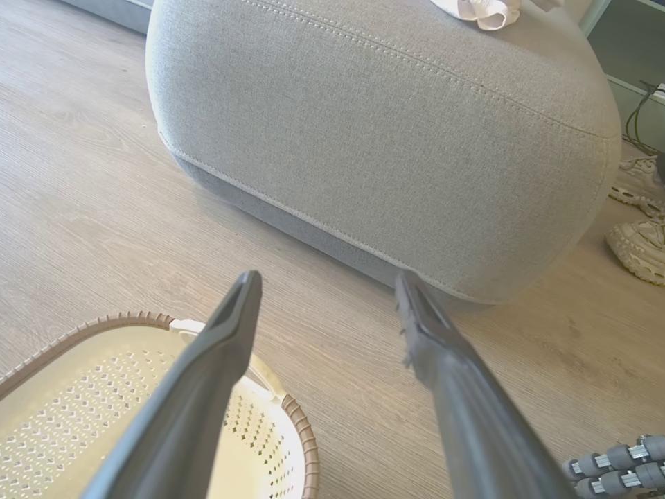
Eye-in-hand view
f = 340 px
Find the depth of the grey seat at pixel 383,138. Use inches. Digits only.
13.5
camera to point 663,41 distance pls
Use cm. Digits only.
115.4
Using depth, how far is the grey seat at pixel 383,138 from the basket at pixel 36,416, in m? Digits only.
0.387
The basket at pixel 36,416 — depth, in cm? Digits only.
26.7
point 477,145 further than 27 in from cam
no
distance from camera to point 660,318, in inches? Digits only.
26.2
